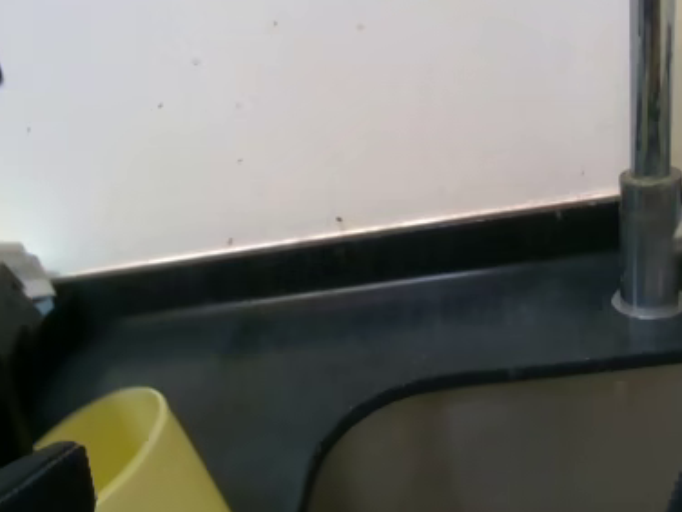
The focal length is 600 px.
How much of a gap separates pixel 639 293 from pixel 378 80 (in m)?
0.25

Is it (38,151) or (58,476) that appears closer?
(58,476)

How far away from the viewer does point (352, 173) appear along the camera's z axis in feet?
1.64

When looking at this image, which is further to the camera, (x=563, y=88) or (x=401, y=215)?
(x=401, y=215)

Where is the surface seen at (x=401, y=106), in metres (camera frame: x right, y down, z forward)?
(0.049, -0.119, 0.475)

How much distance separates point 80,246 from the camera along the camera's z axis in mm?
563

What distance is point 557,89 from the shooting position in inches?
17.86

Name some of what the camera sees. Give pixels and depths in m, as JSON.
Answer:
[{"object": "tap", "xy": [652, 166], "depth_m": 0.361}, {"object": "yellow cup", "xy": [147, 482], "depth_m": 0.239}]

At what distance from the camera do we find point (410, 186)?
19.61 inches

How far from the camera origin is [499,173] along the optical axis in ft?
1.59

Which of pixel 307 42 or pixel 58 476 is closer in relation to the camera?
pixel 58 476

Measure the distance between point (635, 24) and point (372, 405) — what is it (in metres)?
0.28

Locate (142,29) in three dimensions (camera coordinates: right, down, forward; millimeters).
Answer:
(-154, -176, 480)

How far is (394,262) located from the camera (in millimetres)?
508

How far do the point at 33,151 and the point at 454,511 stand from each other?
0.46 metres

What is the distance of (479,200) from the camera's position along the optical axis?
19.48 inches

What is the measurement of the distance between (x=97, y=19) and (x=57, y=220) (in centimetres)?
18.3

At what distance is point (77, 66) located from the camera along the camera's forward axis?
0.50 m
